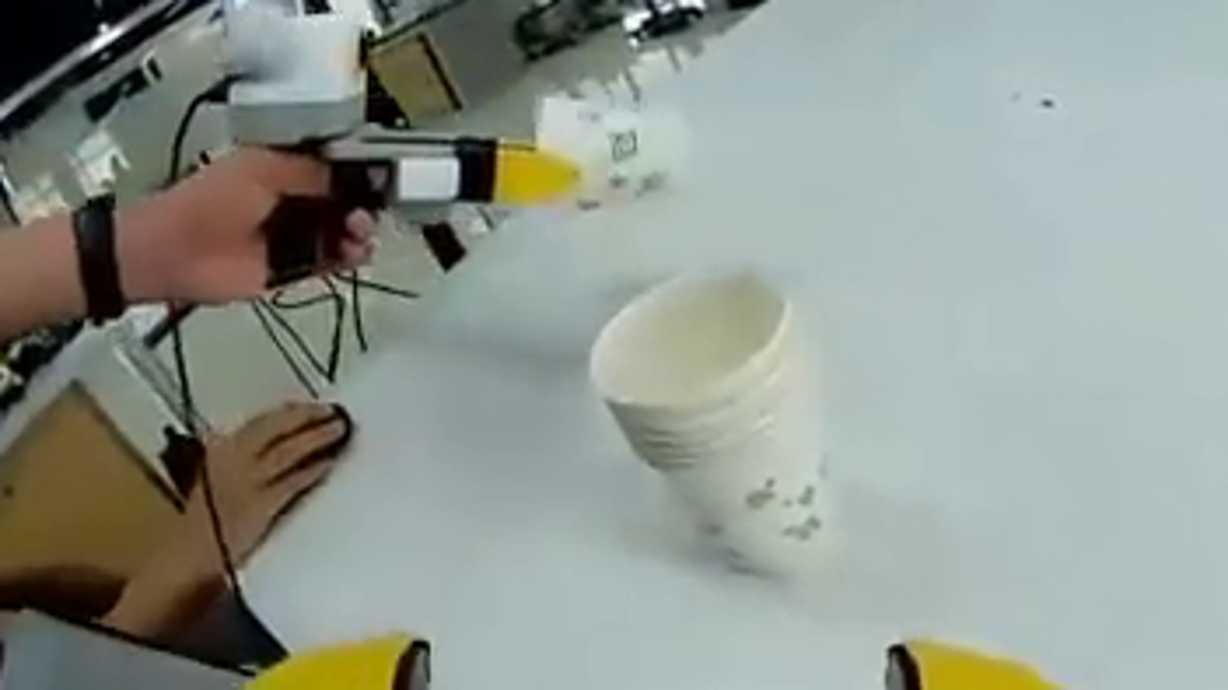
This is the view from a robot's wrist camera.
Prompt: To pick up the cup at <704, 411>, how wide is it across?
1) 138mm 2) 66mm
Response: 2

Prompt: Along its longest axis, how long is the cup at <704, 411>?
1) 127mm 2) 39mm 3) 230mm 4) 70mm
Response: 1

